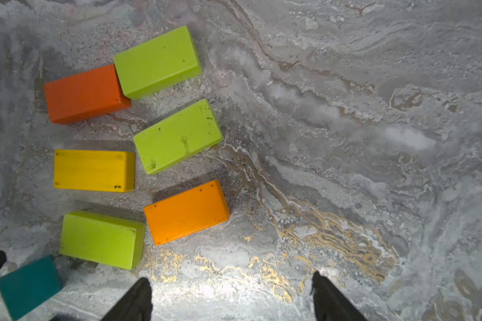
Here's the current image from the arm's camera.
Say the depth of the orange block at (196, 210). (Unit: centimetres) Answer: 16.3
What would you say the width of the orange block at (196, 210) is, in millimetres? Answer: 28
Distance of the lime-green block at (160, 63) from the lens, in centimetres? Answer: 16.6
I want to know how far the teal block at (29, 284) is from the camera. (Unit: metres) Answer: 0.172
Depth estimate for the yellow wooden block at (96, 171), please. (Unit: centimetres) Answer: 17.2
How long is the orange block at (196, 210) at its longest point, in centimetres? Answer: 6.0
